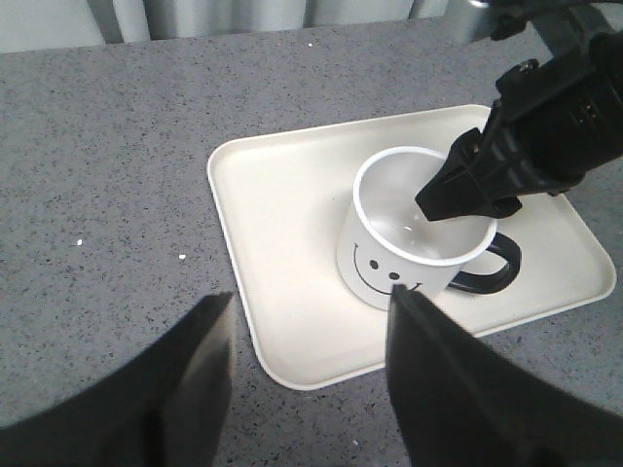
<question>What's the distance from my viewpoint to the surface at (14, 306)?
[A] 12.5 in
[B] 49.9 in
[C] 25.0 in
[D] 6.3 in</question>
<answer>[A] 12.5 in</answer>
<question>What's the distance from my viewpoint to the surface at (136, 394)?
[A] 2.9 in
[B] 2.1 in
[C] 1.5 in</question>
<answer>[A] 2.9 in</answer>
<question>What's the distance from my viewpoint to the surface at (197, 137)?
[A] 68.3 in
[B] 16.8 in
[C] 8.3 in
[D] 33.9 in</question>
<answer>[B] 16.8 in</answer>
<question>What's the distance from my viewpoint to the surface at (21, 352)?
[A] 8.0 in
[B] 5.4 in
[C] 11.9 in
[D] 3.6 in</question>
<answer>[C] 11.9 in</answer>
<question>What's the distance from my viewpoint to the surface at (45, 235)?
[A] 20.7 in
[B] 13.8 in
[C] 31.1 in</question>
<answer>[B] 13.8 in</answer>
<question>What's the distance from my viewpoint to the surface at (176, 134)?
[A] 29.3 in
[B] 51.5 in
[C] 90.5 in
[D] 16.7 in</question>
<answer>[D] 16.7 in</answer>
